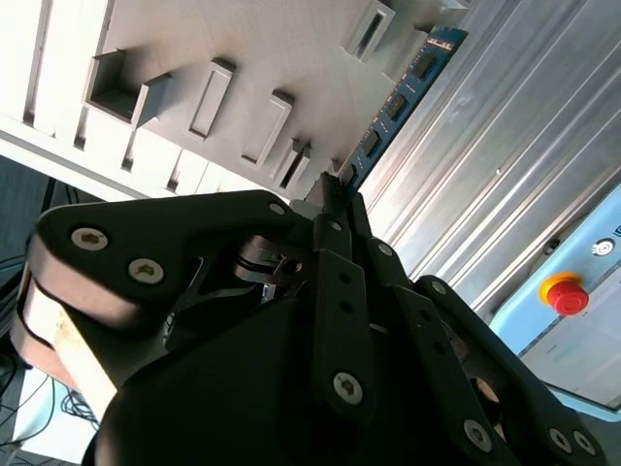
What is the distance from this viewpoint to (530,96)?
0.29 meters

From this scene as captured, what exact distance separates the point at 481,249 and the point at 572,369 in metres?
0.17

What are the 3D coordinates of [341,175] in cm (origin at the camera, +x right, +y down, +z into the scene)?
(1.4, -2.4, 16.8)

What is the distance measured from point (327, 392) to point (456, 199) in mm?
300

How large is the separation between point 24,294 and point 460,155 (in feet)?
1.00

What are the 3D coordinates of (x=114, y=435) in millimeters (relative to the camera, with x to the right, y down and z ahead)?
(-27, 28, 52)

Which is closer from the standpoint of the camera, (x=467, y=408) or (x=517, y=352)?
(x=467, y=408)

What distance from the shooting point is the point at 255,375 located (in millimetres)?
69

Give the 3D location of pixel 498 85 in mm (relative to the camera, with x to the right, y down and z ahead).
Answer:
(141, -107, 284)

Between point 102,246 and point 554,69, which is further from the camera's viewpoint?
point 554,69

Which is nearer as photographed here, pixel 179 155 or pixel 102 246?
pixel 102 246

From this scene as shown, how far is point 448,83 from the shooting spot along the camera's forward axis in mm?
283

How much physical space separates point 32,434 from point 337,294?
6.808ft

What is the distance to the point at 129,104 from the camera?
0.903 ft

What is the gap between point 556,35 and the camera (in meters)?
0.27

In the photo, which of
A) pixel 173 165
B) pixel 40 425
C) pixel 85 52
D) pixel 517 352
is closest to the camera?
pixel 85 52

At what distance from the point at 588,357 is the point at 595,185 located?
18.3cm

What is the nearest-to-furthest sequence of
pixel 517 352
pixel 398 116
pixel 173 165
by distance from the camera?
1. pixel 398 116
2. pixel 173 165
3. pixel 517 352

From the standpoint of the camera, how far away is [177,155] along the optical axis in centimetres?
31.6

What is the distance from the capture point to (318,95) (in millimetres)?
284

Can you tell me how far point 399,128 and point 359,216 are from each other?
0.04m

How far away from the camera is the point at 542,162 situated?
314 mm

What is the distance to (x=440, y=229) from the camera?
34.8 centimetres
